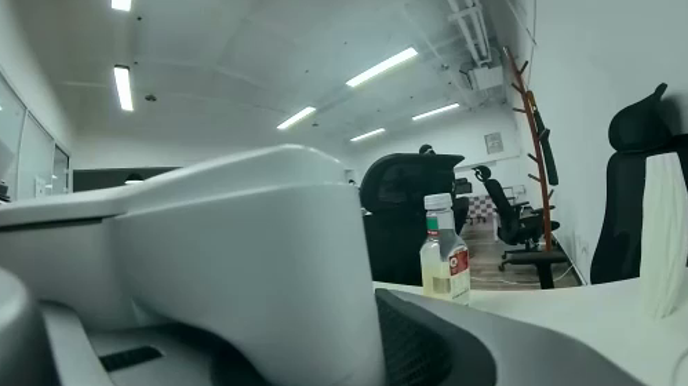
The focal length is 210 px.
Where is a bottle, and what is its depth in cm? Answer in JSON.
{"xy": [446, 254], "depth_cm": 26.9}
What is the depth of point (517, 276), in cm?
166.5
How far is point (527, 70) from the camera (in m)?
1.986
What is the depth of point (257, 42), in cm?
282.4
